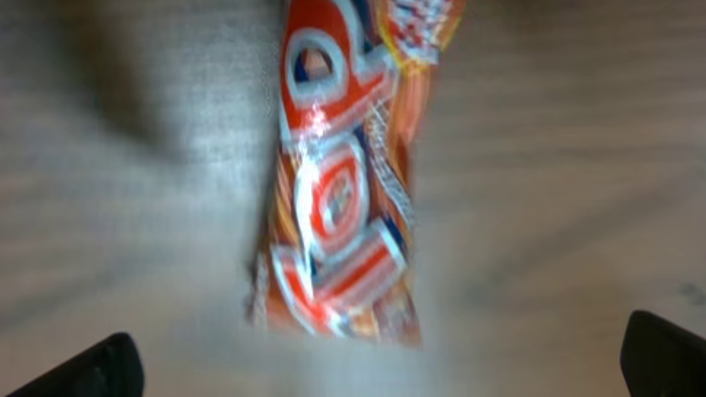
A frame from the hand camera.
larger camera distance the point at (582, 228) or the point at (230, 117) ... point at (582, 228)
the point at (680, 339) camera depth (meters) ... 0.078
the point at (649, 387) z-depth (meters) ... 0.083
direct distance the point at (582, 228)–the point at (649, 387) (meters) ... 0.084
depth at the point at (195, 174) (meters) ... 0.124
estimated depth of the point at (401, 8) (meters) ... 0.091
